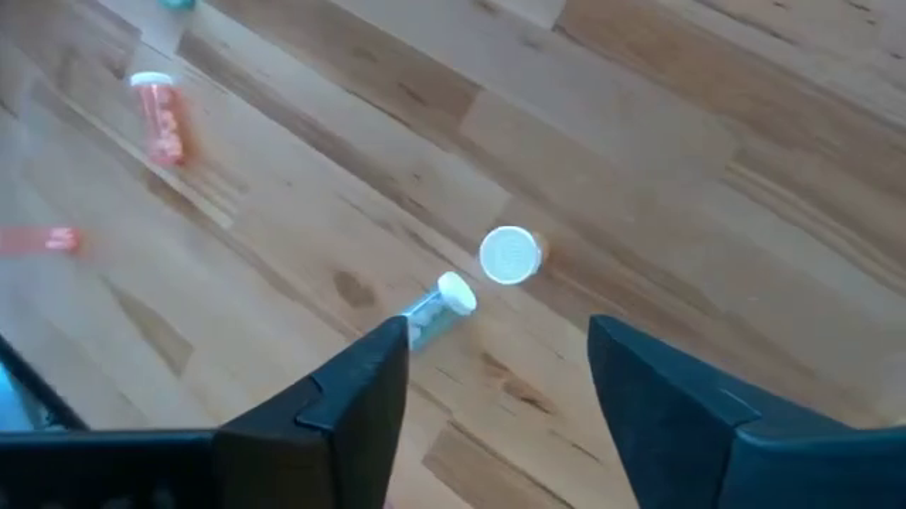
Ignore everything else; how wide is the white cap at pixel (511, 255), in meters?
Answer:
0.027
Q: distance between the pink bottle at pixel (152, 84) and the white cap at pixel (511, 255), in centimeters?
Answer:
30.7
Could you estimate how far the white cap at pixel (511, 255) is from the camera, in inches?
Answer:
8.2
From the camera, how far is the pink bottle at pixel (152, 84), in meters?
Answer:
0.332
